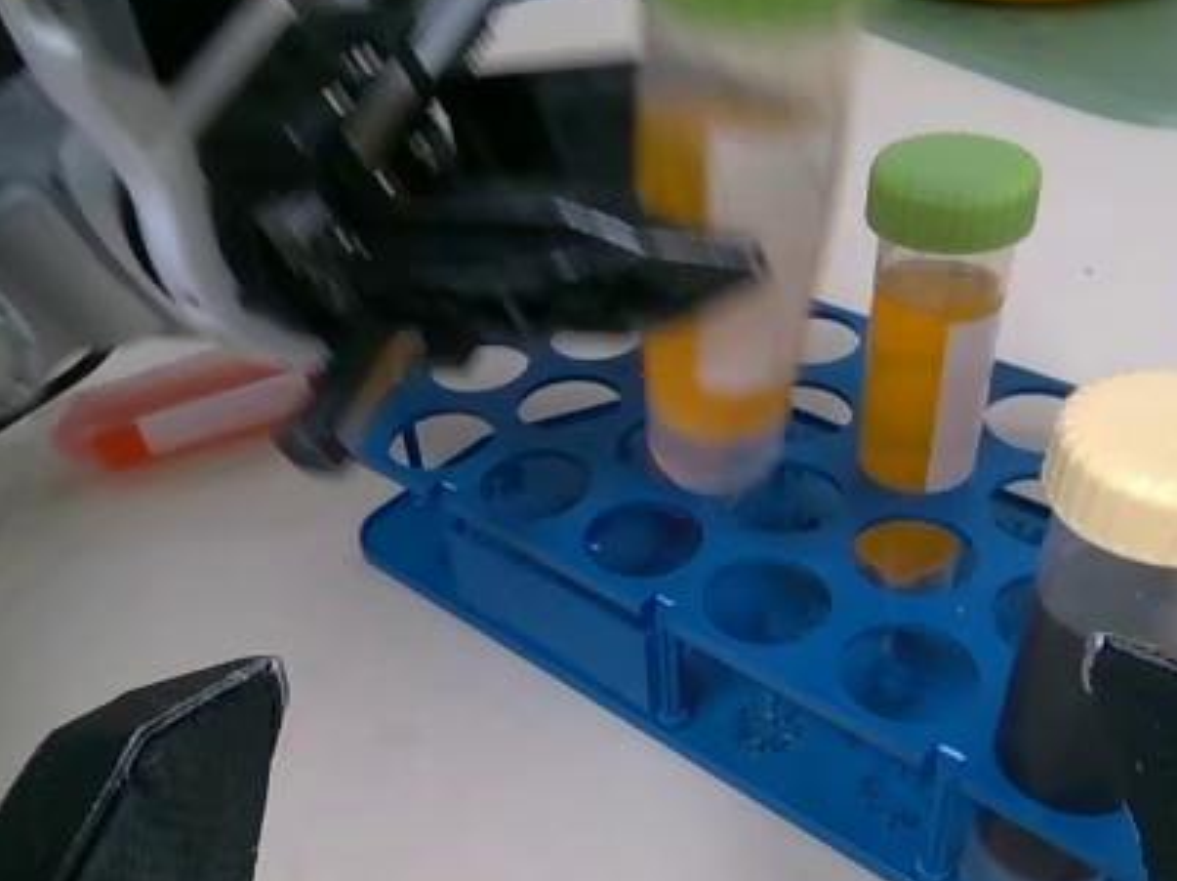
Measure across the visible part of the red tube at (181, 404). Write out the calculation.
Real size ≈ 3.0 cm
Edge pixels: (172, 363), (194, 454)
Size in the image = √((194 − 172)² + (454 − 363)²) = 94 px
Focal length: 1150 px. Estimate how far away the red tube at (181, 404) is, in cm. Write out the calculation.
Distance = focal length × real size / size in the image = 1150 × 3.0 / 94 = 36.7 cm
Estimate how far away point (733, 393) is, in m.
0.212
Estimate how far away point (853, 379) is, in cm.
31.5
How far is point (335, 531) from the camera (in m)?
0.346
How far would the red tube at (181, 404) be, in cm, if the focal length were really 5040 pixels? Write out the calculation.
Distance = focal length × real size / size in the image = 5040 × 3.0 / 94 = 160.9 cm
